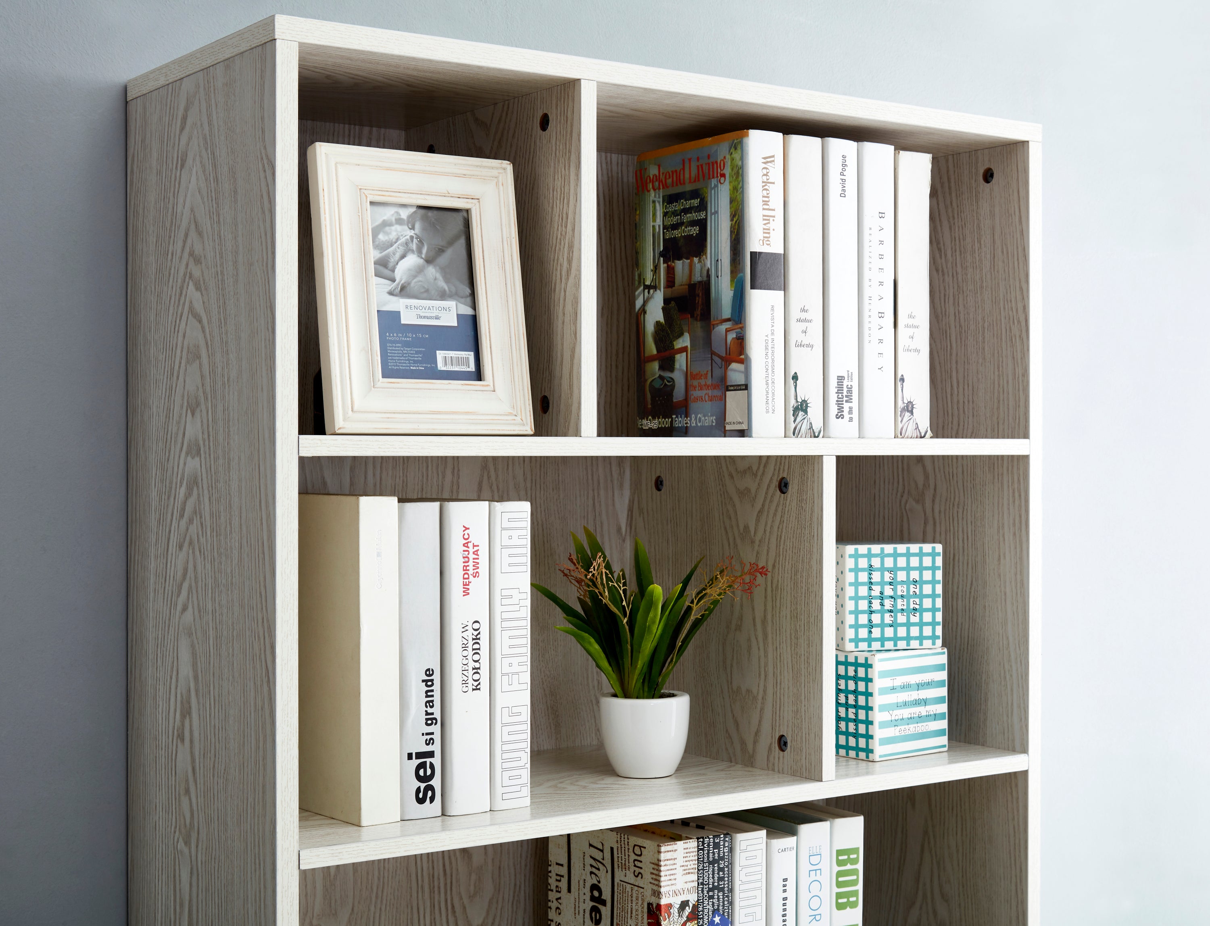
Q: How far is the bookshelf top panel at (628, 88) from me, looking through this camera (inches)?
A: I'd estimate 65.8 inches.
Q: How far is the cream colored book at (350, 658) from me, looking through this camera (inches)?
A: I'd estimate 61.7 inches.
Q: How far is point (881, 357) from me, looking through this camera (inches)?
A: I'd estimate 71.5 inches.
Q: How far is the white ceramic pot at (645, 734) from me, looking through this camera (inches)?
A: I'd estimate 69.0 inches.
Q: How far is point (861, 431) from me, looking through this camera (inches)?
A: I'd estimate 71.3 inches.
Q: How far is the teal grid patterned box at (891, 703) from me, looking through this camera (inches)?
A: I'd estimate 73.3 inches.
